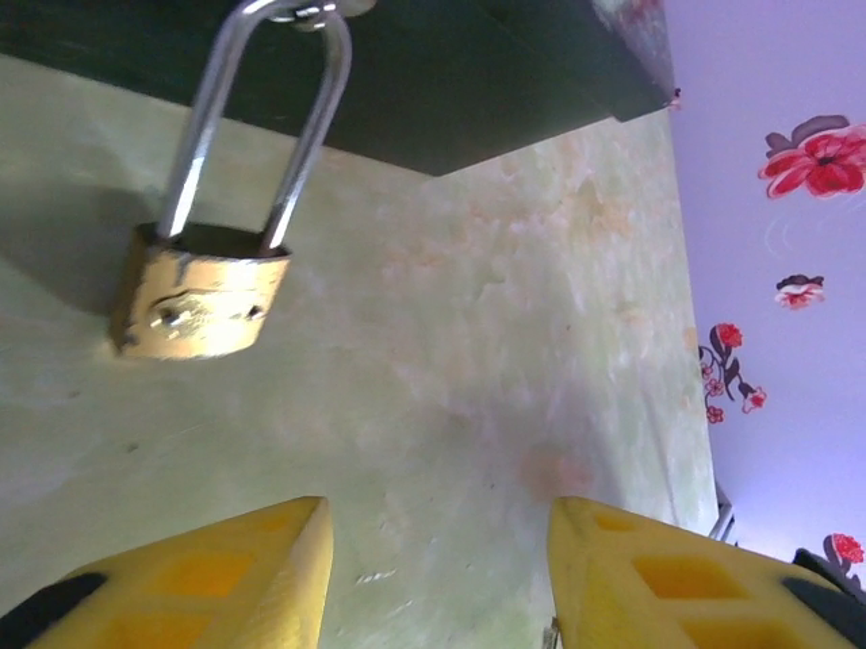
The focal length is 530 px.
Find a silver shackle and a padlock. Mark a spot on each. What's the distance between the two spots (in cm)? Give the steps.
Silver shackle: pixel (184, 175), depth ~ 8.8 cm
Padlock: pixel (199, 283), depth ~ 9.8 cm
Difference in the image plane ~ 1.7 cm
Depth difference = 9.8 - 8.8 = 1.0 cm
Straight-line distance = sqrt(difference in the image plane**2 + depth difference**2) = sqrt(1.7**2 + 1.0**2) = 2.0 cm
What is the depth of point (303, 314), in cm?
14.5
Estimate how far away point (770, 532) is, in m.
0.586
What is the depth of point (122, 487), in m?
0.104
